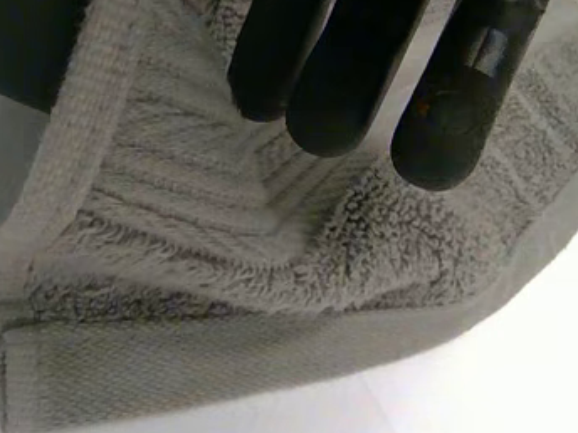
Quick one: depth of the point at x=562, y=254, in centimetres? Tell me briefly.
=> Approximately 26.6cm.
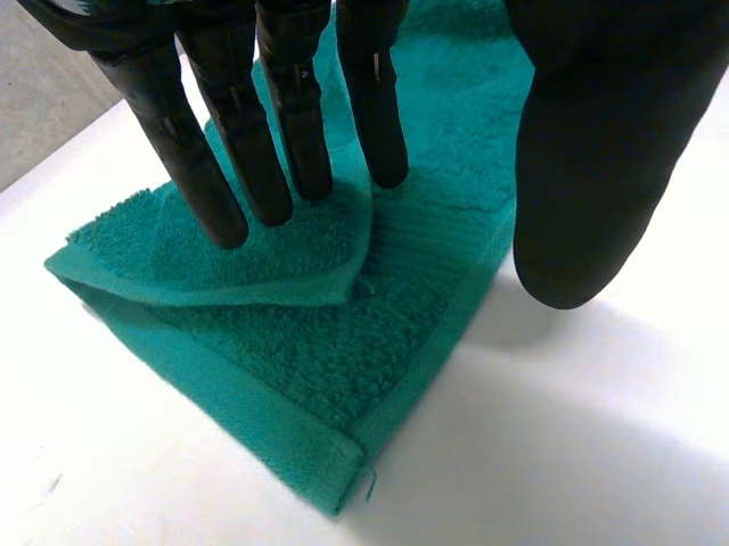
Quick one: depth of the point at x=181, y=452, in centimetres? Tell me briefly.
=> Approximately 14.6cm.
